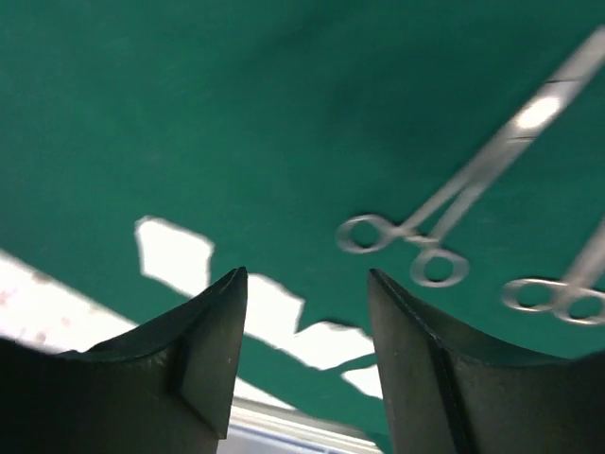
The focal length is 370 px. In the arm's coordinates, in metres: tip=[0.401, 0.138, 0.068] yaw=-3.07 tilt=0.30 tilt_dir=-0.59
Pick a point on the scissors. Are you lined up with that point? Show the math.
Scissors: at (587, 269)
Spot straight below the gripper: (333, 197)
Error right in the image ≈ 0.128 m
Error up in the image ≈ -0.019 m
Image right, in the arm's axes = (cos(yaw), sin(yaw)) = (cos(-3.07), sin(-3.07)) = (-0.997, -0.072)
Image up, in the arm's axes = (-sin(yaw), cos(yaw)) = (0.072, -0.997)
Move = error right * image right + error up * image up = 0.128 * (-0.997, -0.072) + (-0.019) * (0.072, -0.997) = (-0.129, 0.010) m
Target = tip + move = (0.401, 0.138) + (-0.129, 0.010) = (0.272, 0.148) m
Distance to move = sqrt((-0.129)^2 + 0.010^2) = 0.129 m
Lined up (within 0.02 m)? 0.129 >= 0.02, so no
